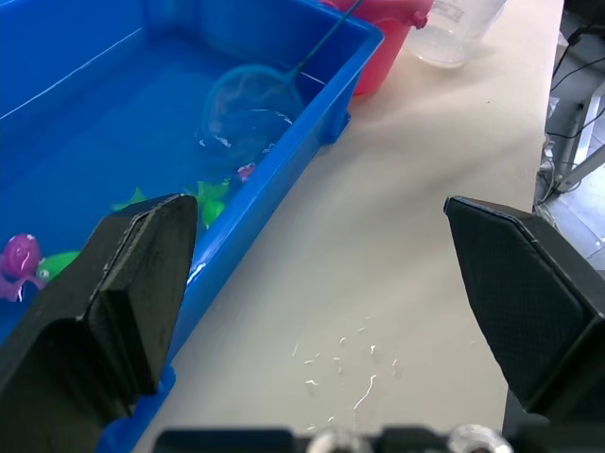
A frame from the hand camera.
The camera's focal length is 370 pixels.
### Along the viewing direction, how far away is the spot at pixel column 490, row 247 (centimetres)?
Depth: 7.9 centimetres.

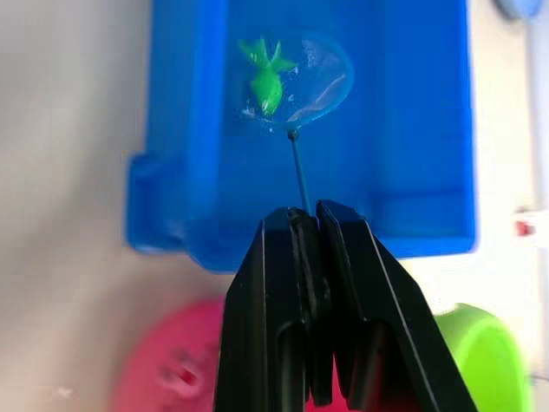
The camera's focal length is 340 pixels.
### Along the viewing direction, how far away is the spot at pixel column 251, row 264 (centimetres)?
Depth: 6.5 centimetres.

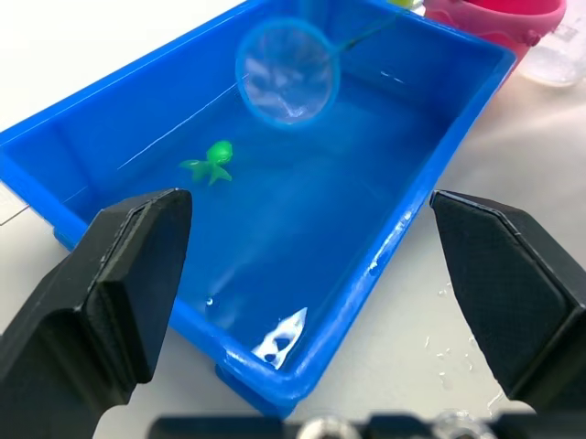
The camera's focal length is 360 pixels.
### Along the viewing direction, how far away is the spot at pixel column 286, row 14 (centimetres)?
Depth: 28.5 centimetres.

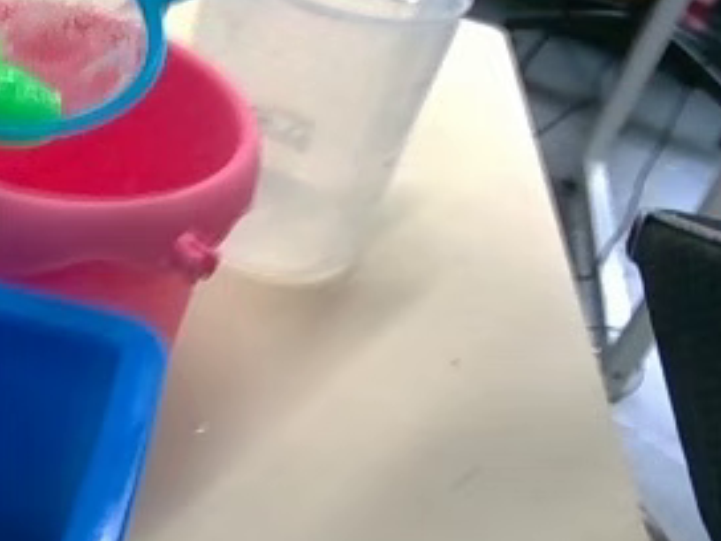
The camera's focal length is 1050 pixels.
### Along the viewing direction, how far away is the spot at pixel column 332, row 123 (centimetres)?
Depth: 34.9 centimetres.

